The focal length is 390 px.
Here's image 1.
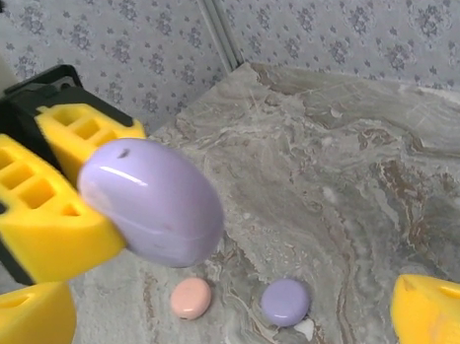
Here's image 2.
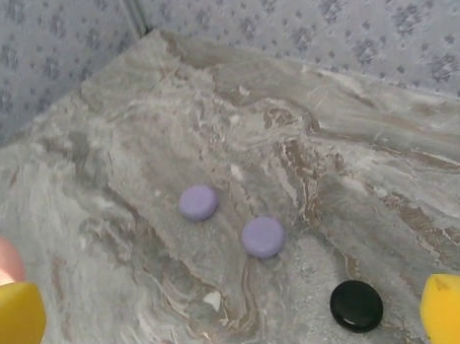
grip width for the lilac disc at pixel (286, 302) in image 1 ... 5 cm.
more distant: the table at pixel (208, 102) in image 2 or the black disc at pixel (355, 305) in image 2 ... The table.
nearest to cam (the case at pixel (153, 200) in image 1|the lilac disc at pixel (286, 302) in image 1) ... The case.
